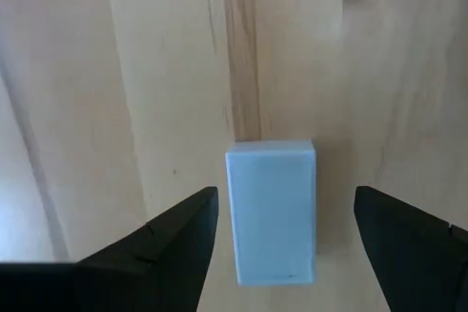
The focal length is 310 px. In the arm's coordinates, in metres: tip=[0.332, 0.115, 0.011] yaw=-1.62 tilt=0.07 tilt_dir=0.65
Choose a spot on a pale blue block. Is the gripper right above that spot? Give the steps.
Pale blue block: at (272, 211)
Spot straight below the gripper: (287, 183)
Error right in the picture ~ -0.005 m
Error up in the picture ~ -0.013 m
Picture right, in the arm's axes = (cos(yaw), sin(yaw)) = (cos(-1.62), sin(-1.62)) = (-0.049, -0.999)
Picture up, in the arm's axes = (-sin(yaw), cos(yaw)) = (0.999, -0.049)
Move = error right * picture right + error up * picture up = -0.005 * (-0.049, -0.999) + (-0.013) * (0.999, -0.049) = (-0.013, 0.006) m
Goal = tip + move = (0.332, 0.115) + (-0.013, 0.006) = (0.319, 0.121) m
Length of the move = sqrt((-0.013)**2 + 0.006**2) = 0.014 m
Lined up (within 0.02 m)? 0.014 < 0.02, so yes
